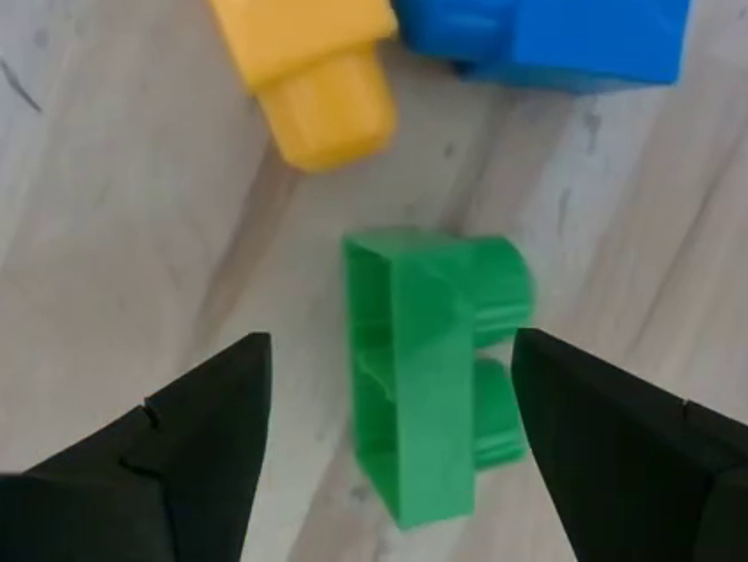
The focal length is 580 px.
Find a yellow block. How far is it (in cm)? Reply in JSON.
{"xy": [296, 31], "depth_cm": 10.4}
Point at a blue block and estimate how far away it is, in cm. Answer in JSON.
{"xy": [566, 4], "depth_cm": 11.2}
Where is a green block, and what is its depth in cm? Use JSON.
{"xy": [426, 366], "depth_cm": 12.2}
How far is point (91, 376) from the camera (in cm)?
14.0
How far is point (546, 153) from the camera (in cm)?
15.0
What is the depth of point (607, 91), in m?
0.14
